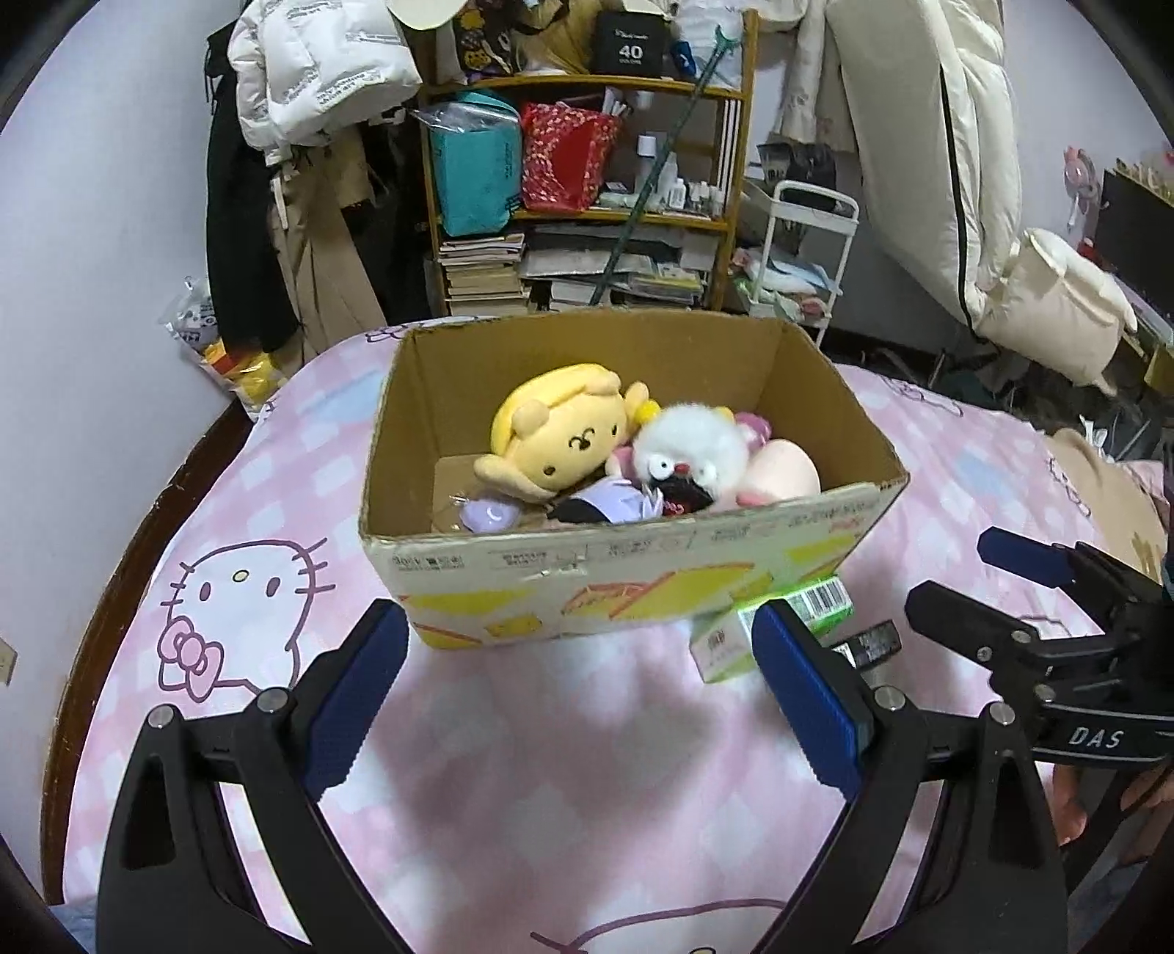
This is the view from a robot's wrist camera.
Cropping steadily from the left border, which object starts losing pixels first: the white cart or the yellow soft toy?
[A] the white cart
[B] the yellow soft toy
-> [B]
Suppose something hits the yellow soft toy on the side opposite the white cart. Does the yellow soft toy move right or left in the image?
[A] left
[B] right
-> [B]
